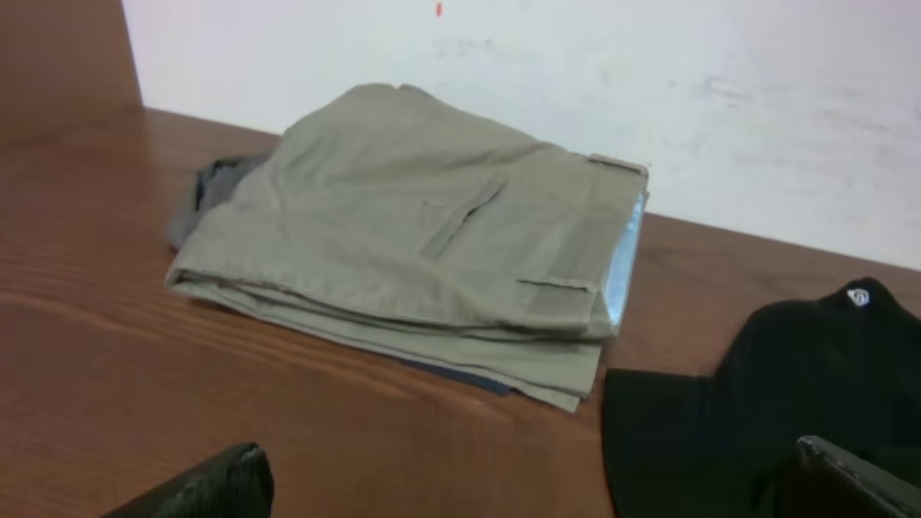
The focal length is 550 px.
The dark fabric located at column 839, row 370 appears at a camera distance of 40 centimeters.
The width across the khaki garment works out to 26 centimeters.
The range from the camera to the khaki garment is 37 centimeters.
